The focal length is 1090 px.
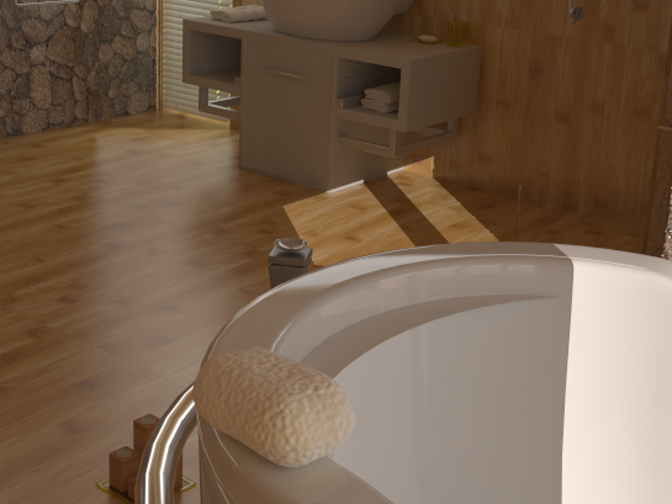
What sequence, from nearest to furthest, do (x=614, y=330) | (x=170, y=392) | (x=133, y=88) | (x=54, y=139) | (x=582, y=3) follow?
1. (x=614, y=330)
2. (x=170, y=392)
3. (x=582, y=3)
4. (x=54, y=139)
5. (x=133, y=88)

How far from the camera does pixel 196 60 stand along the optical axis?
179 inches

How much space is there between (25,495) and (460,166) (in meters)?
2.60

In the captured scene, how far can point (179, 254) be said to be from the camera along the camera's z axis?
11.5 ft

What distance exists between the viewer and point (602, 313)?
62.3 inches

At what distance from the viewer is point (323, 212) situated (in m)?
3.99

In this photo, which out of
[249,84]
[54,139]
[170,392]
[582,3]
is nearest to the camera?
[170,392]

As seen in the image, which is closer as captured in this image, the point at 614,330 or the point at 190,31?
the point at 614,330

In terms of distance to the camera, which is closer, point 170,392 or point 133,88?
point 170,392

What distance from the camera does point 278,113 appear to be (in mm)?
4292

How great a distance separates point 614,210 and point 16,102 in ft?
8.66

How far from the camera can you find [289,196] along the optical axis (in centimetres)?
416

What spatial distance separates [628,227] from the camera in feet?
11.5

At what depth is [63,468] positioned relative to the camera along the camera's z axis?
7.58 feet

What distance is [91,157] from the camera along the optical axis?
4.55 meters

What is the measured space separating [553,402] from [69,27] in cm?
375

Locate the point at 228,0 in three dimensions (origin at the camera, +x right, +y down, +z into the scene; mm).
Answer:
(-489, -1147, 4959)

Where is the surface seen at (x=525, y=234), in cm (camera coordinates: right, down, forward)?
(60, -5, 343)

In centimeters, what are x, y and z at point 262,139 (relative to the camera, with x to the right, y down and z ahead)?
(-29, -45, 438)

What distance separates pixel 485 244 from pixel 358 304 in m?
0.27

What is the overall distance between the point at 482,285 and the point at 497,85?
276 centimetres

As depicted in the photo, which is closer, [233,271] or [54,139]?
[233,271]

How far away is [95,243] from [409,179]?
141 centimetres
